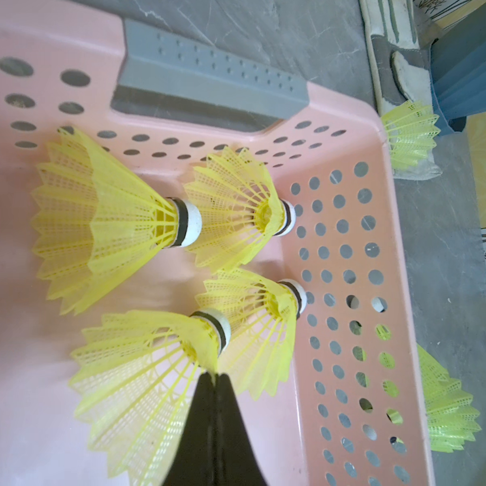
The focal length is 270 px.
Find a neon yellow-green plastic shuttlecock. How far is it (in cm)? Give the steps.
Location: (410, 120)
Edges: (406, 101), (419, 160)
Size in the image = √((419 − 406)² + (160 − 101)²) = 60 px
True size ≈ 5.8 cm
Depth = focal length × true size ÷ size in the image = 270 × 5.8 ÷ 60 = 26.1 cm
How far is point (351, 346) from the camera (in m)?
0.171
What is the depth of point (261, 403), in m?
0.190
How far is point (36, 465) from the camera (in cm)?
12.1
